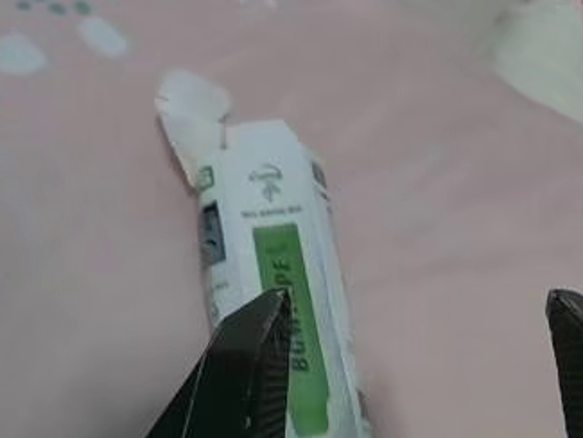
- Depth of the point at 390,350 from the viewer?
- 0.251 m, roughly.
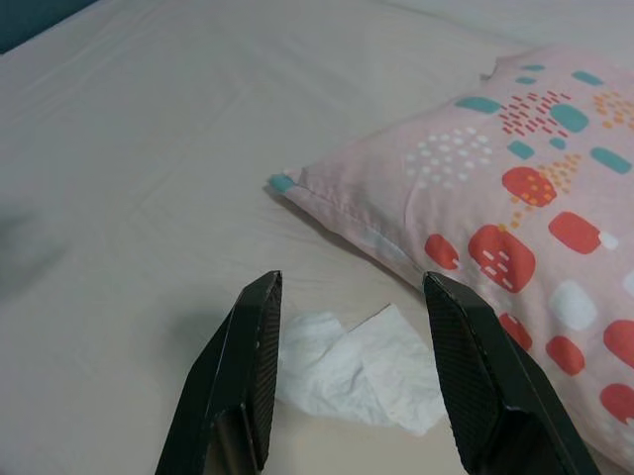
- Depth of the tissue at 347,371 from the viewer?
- 0.305 m, roughly.
